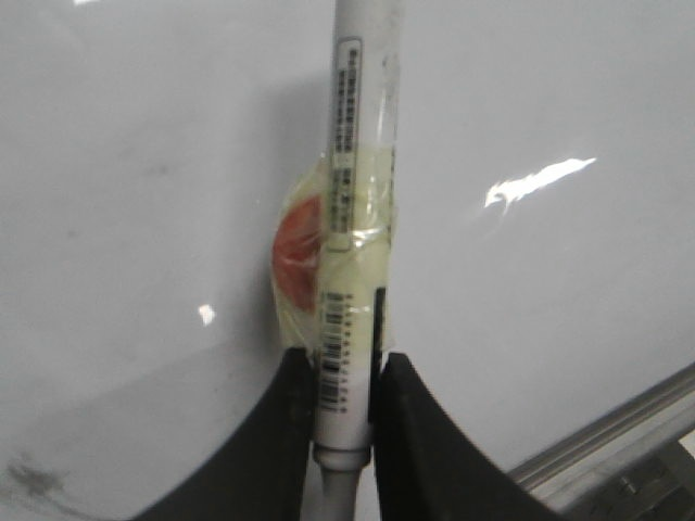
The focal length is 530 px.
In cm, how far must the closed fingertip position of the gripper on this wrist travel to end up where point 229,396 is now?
3.4

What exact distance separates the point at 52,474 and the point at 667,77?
216mm

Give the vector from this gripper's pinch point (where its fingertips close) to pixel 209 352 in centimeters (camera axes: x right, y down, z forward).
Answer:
(-3.4, -0.5, 1.5)

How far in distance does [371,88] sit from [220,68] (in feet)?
0.172

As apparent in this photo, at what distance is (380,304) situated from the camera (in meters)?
0.104

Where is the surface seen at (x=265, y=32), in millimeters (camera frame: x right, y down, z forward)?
(-21, -54, 139)

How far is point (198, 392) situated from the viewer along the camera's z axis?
0.130m

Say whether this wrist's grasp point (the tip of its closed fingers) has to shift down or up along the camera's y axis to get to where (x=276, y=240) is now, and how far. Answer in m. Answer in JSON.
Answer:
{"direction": "up", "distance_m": 0.033}

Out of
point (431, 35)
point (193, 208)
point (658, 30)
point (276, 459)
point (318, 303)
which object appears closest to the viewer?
point (276, 459)

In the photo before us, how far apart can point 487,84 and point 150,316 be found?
0.115 m

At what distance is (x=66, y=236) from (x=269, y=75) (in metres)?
0.063

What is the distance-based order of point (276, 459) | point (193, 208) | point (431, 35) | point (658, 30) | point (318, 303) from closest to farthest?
point (276, 459) < point (318, 303) < point (193, 208) < point (431, 35) < point (658, 30)

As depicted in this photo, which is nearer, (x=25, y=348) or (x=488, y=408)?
(x=25, y=348)

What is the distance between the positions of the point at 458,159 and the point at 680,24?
103 mm

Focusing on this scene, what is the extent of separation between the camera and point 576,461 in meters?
0.167

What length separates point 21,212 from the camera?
119 mm

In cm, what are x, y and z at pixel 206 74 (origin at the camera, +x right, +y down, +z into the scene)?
(-3.5, -4.1, 13.4)

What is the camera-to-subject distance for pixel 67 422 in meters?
0.121

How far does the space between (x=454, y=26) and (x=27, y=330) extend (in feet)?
0.448

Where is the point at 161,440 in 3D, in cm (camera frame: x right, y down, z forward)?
(-4.4, 4.7, 12.7)

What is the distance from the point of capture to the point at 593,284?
17.2 cm

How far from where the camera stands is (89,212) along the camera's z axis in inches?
4.88

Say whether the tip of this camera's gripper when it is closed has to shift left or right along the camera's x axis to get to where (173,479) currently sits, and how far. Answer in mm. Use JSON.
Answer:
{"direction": "left", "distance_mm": 41}

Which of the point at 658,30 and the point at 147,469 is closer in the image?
the point at 147,469

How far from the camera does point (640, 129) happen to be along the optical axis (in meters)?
0.181

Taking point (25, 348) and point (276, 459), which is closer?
point (276, 459)

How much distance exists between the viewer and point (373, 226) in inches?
4.05
